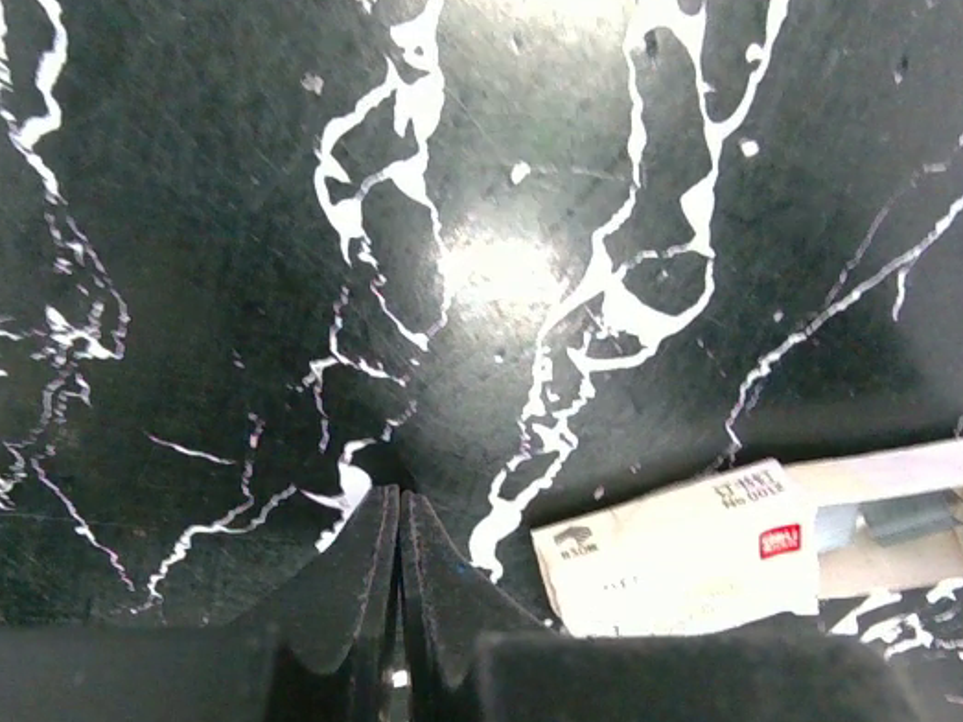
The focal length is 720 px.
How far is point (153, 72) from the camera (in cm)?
10.5
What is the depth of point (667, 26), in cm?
10.9
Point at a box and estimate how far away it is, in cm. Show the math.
Pixel: (724, 551)
Edge pixels: (766, 461), (790, 612)
Size in pixels = sqrt((790 - 766)^2 + (612 - 461)^2) = 153 px
Real size: about 3.3 cm
Distance from the camera = focal length * real size / size in pixels = 720 * 3.3 / 153 = 15.5 cm
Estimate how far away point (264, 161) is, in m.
0.11
